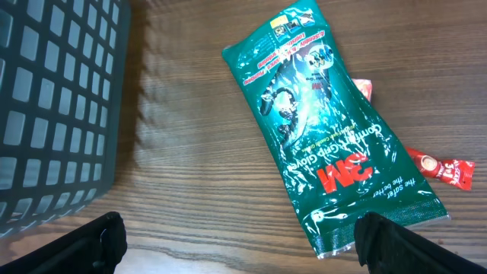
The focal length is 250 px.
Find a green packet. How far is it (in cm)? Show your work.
Position in the image: (351, 174)
Opposite edges: (278, 168), (373, 109)
Span in pixels = √((373 - 278)² + (168 - 109)²) = 112 px
Real span ≈ 12.7 cm
Depth = focal length · real span / span in pixels = 250 · 12.7 / 112 = 28.3 cm
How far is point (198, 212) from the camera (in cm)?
33.2
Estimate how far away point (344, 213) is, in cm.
27.5
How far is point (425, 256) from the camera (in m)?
0.064
